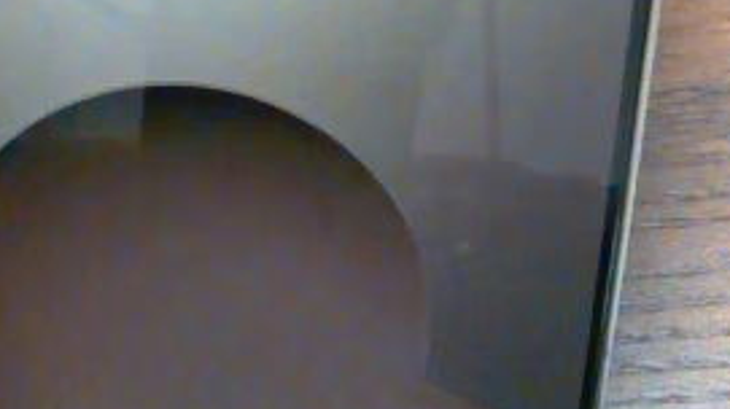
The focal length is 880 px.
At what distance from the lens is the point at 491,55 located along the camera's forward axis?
2.93 inches

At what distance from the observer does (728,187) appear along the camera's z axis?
0.300 ft

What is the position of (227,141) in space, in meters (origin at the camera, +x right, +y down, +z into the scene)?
(-0.012, -0.005, 0.073)

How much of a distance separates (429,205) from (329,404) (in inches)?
0.83

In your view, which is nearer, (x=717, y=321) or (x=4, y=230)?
(x=4, y=230)

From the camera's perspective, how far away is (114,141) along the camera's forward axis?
0.234ft

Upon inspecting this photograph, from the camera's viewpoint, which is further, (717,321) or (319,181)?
(717,321)

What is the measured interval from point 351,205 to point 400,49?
0.01 meters

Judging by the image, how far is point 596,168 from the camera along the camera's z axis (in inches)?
3.12

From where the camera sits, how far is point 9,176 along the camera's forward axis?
71 millimetres

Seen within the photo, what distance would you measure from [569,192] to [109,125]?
40 millimetres

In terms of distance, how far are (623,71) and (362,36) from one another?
0.02 meters

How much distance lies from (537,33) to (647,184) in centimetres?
2.4

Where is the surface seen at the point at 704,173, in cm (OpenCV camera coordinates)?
(3.2, -0.3, 9.1)

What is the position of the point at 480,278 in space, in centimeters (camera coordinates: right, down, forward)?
(1.0, 0.7, 8.1)

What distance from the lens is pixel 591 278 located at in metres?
0.08

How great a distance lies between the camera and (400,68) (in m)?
0.07

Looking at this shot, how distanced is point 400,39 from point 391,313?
2.5 cm

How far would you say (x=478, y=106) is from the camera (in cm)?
7.6

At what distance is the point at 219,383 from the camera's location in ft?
0.26
